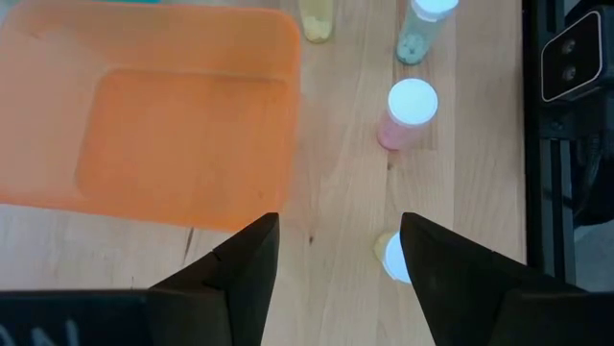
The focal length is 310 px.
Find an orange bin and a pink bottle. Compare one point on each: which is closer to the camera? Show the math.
Orange bin: pixel (150, 87), depth: about 25.0 cm
Pink bottle: pixel (413, 96), depth: about 16.8 cm
Comparison: 16.8 < 25.0
Closer to the camera: pink bottle
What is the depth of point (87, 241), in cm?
23.2
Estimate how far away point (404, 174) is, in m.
0.223
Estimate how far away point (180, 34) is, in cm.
20.7
